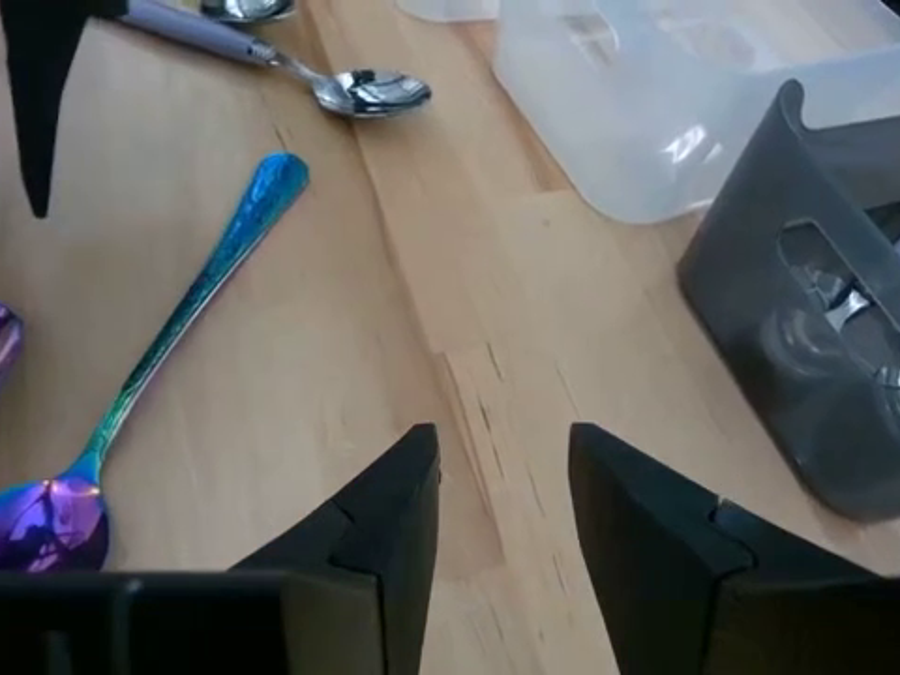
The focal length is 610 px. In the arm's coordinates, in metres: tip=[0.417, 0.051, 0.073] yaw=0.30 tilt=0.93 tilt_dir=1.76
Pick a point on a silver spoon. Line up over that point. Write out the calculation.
Silver spoon: at (336, 85)
Where the gripper would land: (445, 553)
Gap right in the image ≈ -0.052 m
Gap up in the image ≈ 0.186 m
Image right, in the arm's axes = (cos(yaw), sin(yaw)) = (cos(0.30), sin(0.30)) = (0.955, 0.296)
Image up, in the arm's axes = (-sin(yaw), cos(yaw)) = (-0.296, 0.955)
Move = gap right * image right + gap up * image up = -0.052 * (0.955, 0.296) + 0.186 * (-0.296, 0.955) = (-0.105, 0.162) m
Goal = tip + move = (0.417, 0.051) + (-0.105, 0.162) = (0.312, 0.213) m
Distance to move = sqrt((-0.105)^2 + 0.162^2) = 0.193 m
Lined up to begin with (within 0.02 m)? 0.193 >= 0.02, so no
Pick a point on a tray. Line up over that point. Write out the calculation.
Tray: at (797, 224)
Where the gripper would land: (445, 553)
Gap right in the image ≈ 0.101 m
Gap up in the image ≈ 0.088 m
Image right, in the arm's axes = (cos(yaw), sin(yaw)) = (cos(0.30), sin(0.30)) = (0.955, 0.296)
Image up, in the arm's axes = (-sin(yaw), cos(yaw)) = (-0.296, 0.955)
Move = gap right * image right + gap up * image up = 0.101 * (0.955, 0.296) + 0.088 * (-0.296, 0.955) = (0.070, 0.114) m
Goal = tip + move = (0.417, 0.051) + (0.070, 0.114) = (0.487, 0.165) m
Distance to move = sqrt(0.070^2 + 0.114^2) = 0.134 m
Lined up to begin with (within 0.02 m)? 0.134 >= 0.02, so no
